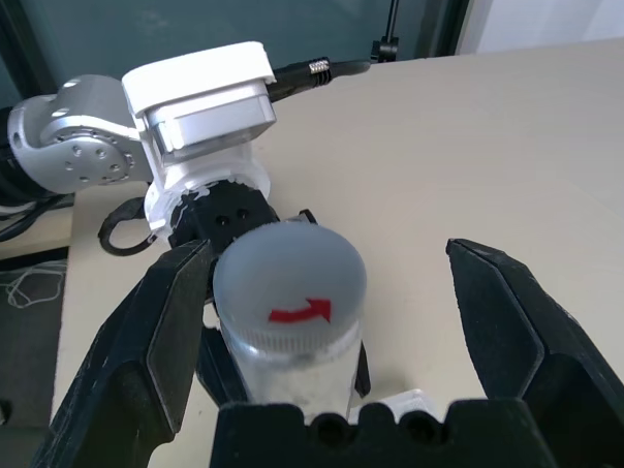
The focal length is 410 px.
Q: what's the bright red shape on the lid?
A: a curved arrow
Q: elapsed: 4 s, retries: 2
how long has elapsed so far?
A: 4 s
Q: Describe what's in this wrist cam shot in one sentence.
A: A robot arm's black gripper holds a clear container with a round, translucent lid marked with a red arrow over a pale table, while the camera's own black gripper fingers frame the foreground.
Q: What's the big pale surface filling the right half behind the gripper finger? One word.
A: Table
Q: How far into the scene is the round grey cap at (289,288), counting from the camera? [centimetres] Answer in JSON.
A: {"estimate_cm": 12.7}
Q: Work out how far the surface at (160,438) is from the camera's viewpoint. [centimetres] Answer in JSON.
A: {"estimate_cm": 8.3}
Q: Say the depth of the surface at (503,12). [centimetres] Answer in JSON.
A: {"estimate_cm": 151.0}
